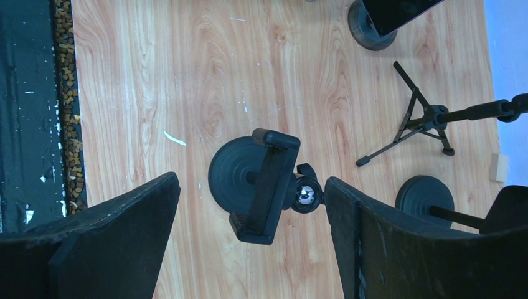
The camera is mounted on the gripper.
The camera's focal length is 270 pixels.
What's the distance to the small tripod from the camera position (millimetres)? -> around 302mm
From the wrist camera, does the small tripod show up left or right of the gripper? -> right
